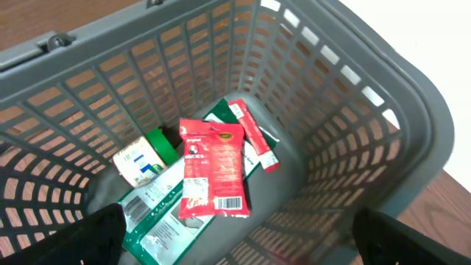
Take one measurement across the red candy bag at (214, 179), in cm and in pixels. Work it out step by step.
Actual size ≈ 16.0 cm
Edge pixels: (214, 122), (214, 214)
Apparent size = 214 - 122 = 92 px
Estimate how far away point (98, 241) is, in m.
0.079
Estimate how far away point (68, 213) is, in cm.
33.9
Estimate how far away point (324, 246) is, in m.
0.192
